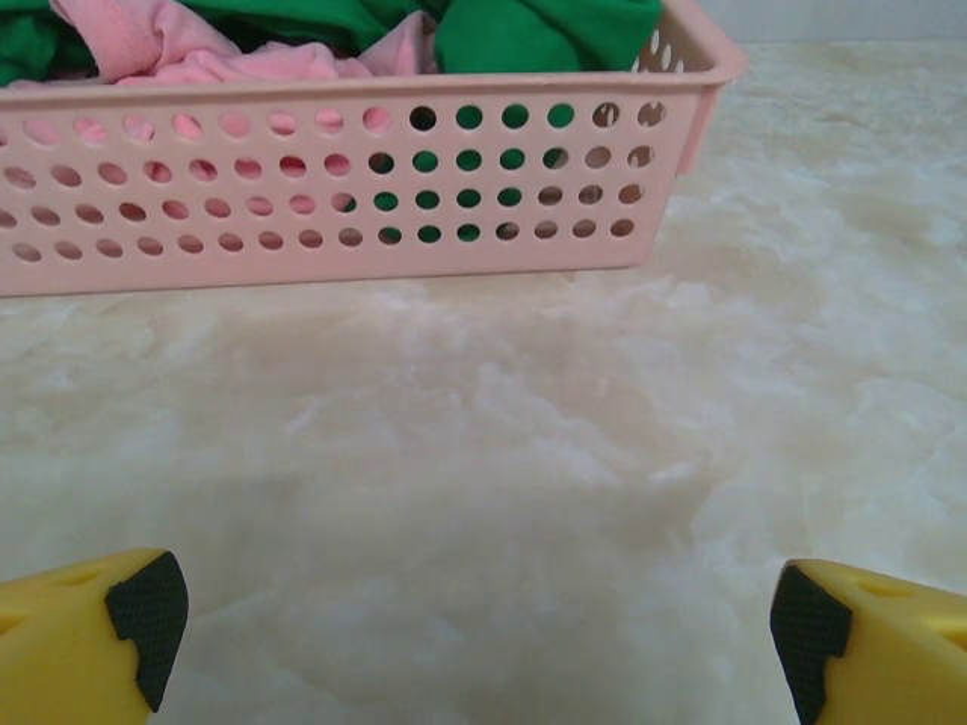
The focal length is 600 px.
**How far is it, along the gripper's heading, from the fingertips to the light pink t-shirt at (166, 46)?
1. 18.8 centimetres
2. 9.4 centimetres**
1. 18.8 centimetres

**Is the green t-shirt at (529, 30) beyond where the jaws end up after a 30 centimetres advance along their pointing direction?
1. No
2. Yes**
1. No

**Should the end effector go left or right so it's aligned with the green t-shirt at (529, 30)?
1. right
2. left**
1. right

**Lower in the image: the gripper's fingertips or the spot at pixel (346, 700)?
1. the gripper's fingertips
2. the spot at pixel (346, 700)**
2. the spot at pixel (346, 700)

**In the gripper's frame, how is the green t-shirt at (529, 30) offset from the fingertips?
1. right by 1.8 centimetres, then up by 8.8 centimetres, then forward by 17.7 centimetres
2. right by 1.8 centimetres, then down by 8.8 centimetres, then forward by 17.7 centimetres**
1. right by 1.8 centimetres, then up by 8.8 centimetres, then forward by 17.7 centimetres

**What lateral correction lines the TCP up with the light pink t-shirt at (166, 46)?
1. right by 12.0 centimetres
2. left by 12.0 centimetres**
2. left by 12.0 centimetres

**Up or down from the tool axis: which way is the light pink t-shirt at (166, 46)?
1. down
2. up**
2. up

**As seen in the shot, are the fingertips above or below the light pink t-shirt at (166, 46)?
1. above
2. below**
2. below

